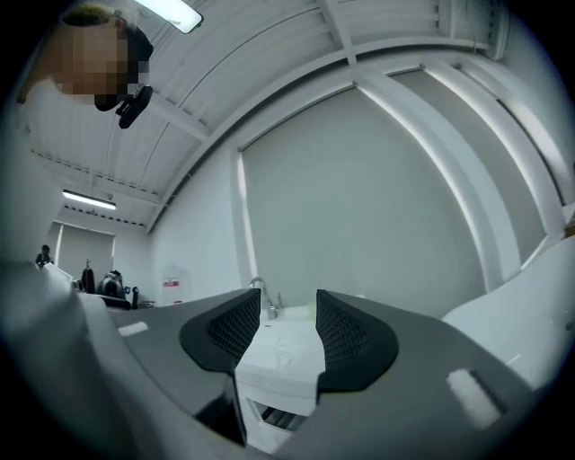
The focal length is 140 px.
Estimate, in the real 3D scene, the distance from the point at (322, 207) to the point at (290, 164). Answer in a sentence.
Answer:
distance from the point at (322, 207) to the point at (290, 164) is roughly 50.0 centimetres
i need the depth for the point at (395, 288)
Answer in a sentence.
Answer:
The point at (395, 288) sits 60.0 centimetres from the camera.
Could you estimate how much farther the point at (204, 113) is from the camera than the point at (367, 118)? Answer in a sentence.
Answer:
Along the optical axis, the point at (204, 113) is offset behind the point at (367, 118) by 30.7 centimetres.
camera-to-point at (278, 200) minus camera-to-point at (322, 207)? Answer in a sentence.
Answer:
The point at (278, 200) is more remote from the camera than the point at (322, 207) by 18.3 centimetres.
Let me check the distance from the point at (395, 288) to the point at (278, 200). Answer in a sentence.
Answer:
Between the point at (395, 288) and the point at (278, 200), the distance is 100.4 centimetres.
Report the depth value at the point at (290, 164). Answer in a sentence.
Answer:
The depth at the point at (290, 164) is 110.1 centimetres.
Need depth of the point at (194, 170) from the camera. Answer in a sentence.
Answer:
In camera coordinates, the point at (194, 170) has a depth of 169.3 centimetres.
